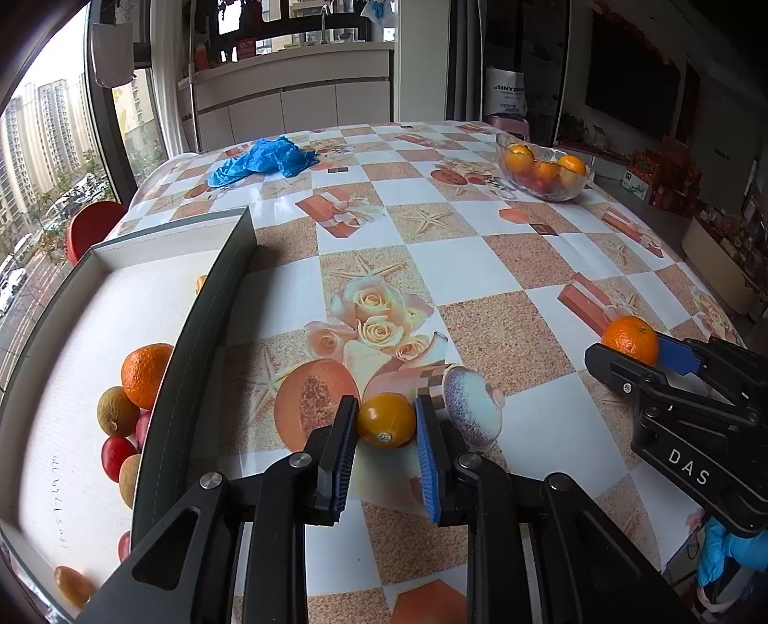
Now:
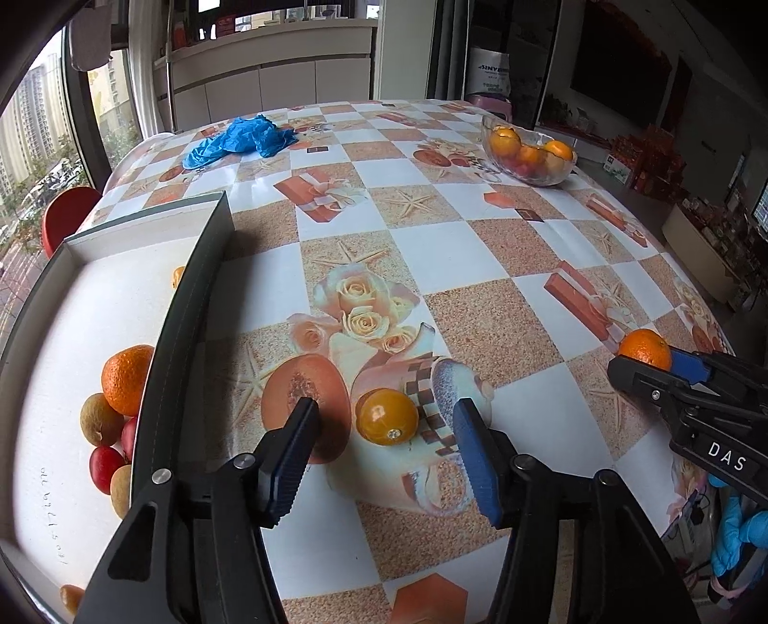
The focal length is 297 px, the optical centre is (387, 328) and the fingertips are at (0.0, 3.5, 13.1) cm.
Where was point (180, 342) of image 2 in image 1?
[199, 344]
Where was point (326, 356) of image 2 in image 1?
[340, 362]
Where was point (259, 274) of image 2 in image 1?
[279, 285]
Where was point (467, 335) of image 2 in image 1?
[480, 345]
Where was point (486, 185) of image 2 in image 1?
[501, 201]
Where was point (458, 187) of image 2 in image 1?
[474, 204]
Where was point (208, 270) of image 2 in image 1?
[230, 280]
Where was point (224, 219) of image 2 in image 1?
[247, 233]
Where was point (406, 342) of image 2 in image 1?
[419, 350]
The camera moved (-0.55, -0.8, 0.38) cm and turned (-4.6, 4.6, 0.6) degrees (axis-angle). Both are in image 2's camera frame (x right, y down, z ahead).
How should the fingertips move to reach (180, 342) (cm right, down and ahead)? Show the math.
Match in image 1: (199, 344)
Lens distortion: significant, but it mostly cancels in the depth
With the camera's turn undone = (199, 344) rotated by (4.6, -4.6, -0.6) degrees = (164, 323)
Disparity in y = 323 - 342 = -19 px
Pixels from centre = 323 - 328 = -5 px
Depth = (focal length * move down - pixels from centre * move ahead) / disparity = (297 * (-0.8) - (-5) * 0.38) / (-19) = (-237.6 - (-1.9)) / (-19) = -235.7 / (-19) = 12.4 cm
Right of the camera: about -10.5 cm
Down from the camera: about 0.7 cm
From the fingertips = (right, down, depth) - fingertips = (-10.5, 0.7, 12.4) - (0.0, 3.5, 13.1) = (-10.5, -2.8, -0.7) cm
Between the fingers? no
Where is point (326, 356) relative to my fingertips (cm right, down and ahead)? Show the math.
Match in image 1: (340, 362)
Lens distortion: small
With the camera's turn undone = (340, 362) rotated by (4.6, -4.6, -0.6) degrees = (316, 339)
Disparity in y = 339 - 356 = -17 px
Pixels from centre = 339 - 328 = 11 px
Depth = (focal length * move down - pixels from centre * move ahead) / disparity = (297 * (-0.8) - 11 * 0.38) / (-17) = (-237.6 - 4.18) / (-17) = -241.78 / (-17) = 14.2 cm
Right of the camera = (x - centre x) * depth / focal length = (326 - 387) * 14.2 / 297 = -2.9 cm
Down from the camera = (y - centre y) * depth / focal length = (356 - 328) * 14.2 / 297 = 1.3 cm
From the fingertips = (right, down, depth) - fingertips = (-2.9, 1.3, 14.2) - (0.0, 3.5, 13.1) = (-2.9, -2.2, 1.1) cm
Between the fingers? no
